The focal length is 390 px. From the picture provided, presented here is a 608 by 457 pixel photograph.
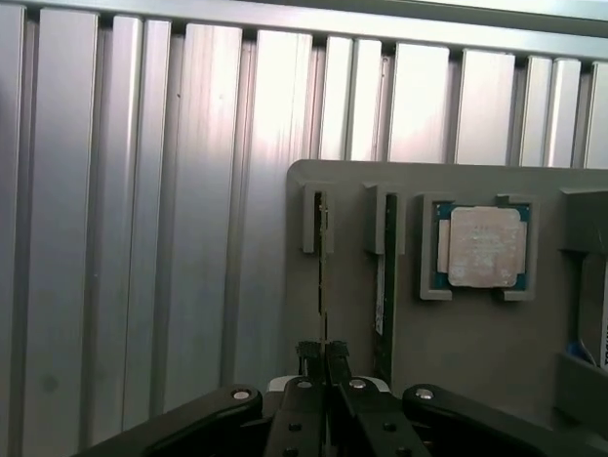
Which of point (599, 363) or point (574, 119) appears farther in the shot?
point (574, 119)

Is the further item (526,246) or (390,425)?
(526,246)

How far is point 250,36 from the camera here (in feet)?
0.727

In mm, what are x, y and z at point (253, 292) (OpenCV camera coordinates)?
(-29, 37, 220)

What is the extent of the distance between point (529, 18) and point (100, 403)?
33.7cm

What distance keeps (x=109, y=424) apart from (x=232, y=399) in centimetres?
17.2

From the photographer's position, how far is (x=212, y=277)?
220 mm

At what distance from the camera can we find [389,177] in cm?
21.7

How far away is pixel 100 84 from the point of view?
0.705ft

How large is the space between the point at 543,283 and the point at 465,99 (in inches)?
4.60

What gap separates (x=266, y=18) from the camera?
0.218m

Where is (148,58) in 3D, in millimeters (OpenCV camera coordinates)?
(-87, -96, 215)

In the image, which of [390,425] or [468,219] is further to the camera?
[468,219]

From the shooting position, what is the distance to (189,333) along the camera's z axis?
0.220m

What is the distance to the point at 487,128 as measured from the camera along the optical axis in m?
0.226

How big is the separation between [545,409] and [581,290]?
0.244 feet

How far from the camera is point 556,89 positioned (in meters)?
0.228

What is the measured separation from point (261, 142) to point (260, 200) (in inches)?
1.31

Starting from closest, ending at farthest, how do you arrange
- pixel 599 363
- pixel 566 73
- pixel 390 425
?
pixel 390 425
pixel 599 363
pixel 566 73

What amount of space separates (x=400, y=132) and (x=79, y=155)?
183 millimetres

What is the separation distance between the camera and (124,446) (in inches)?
3.00

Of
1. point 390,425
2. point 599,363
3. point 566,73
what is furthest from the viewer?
point 566,73

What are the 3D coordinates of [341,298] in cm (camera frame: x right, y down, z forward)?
(2.1, 3.9, 21.6)
